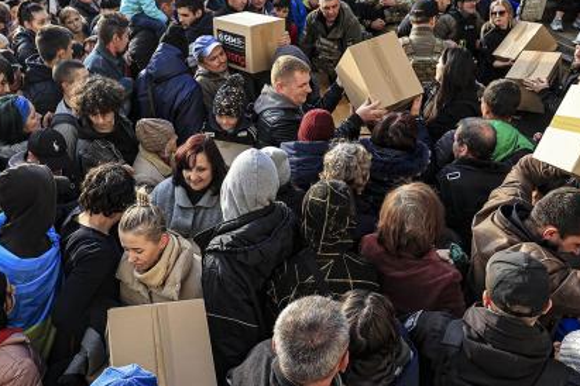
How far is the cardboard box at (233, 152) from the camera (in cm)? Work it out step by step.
Edges: (217, 146), (253, 146)
Physical size ≈ 25.7 cm
Apparent size = 253 − 217 = 36 px
Focal length ≈ 530 px
Distance from the camera = focal length × physical size ÷ apparent size = 530 × 25.7 ÷ 36 = 378.4 cm
